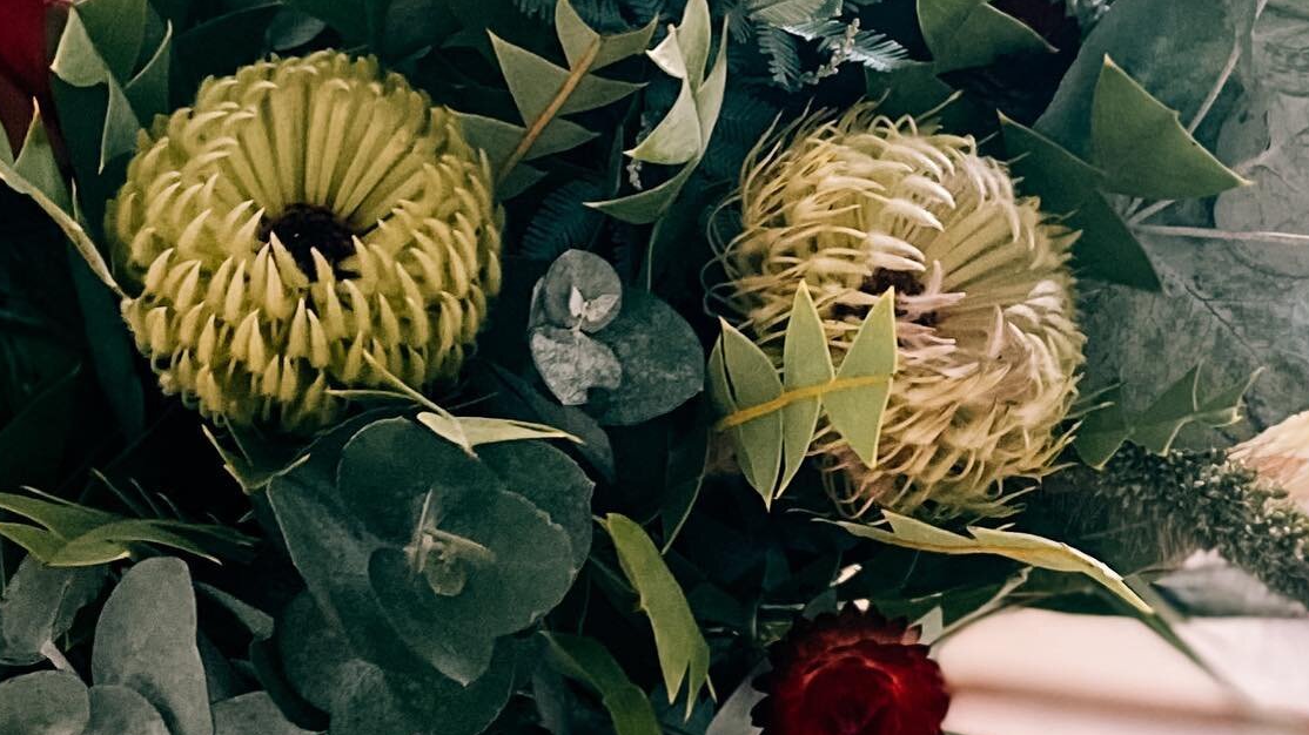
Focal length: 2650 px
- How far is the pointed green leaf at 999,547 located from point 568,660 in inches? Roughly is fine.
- ~3 in
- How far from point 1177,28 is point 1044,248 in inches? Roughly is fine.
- ~2 in
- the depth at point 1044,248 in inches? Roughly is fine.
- ~17 in
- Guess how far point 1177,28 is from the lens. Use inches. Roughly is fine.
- ~18 in
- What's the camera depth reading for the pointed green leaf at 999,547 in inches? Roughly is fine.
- ~17 in
